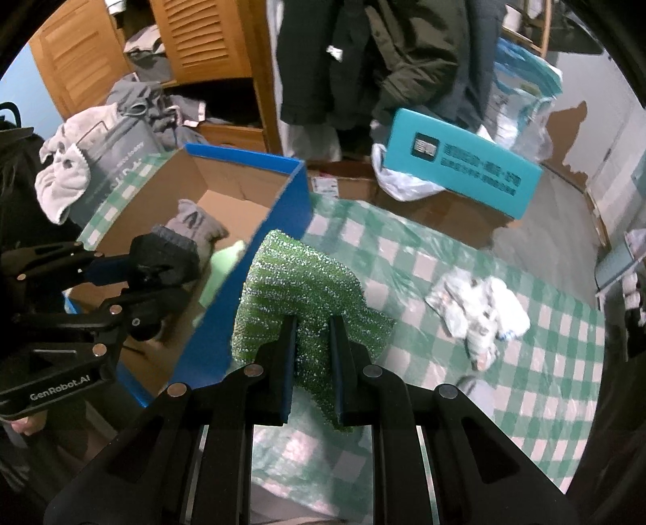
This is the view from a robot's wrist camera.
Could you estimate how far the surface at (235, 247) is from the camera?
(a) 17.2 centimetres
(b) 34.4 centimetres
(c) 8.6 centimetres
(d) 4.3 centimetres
b

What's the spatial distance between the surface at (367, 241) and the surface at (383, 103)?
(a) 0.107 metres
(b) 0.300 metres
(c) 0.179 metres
b

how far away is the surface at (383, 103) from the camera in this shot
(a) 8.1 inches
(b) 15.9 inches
b

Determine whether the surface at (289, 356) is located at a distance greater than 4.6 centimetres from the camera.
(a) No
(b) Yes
b

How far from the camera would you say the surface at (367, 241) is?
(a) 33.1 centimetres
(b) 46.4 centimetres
a

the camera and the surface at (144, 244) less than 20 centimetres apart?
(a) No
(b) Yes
b

